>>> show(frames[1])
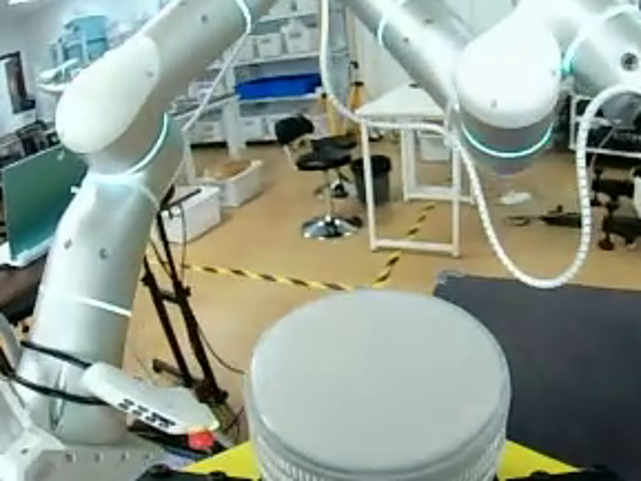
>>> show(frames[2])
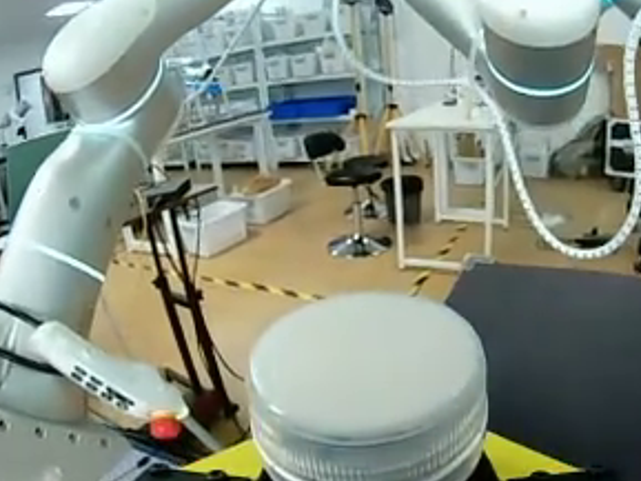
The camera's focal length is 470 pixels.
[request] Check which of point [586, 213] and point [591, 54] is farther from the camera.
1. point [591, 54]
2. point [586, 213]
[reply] 2
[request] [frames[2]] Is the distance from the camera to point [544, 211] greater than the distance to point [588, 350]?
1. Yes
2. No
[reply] 1
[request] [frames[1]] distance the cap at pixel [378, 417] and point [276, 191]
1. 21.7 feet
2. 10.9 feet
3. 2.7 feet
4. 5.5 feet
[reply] 2
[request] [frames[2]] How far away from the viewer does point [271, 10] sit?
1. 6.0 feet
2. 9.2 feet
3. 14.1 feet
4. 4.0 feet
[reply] 3
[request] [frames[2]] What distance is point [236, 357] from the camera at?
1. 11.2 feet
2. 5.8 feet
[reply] 2
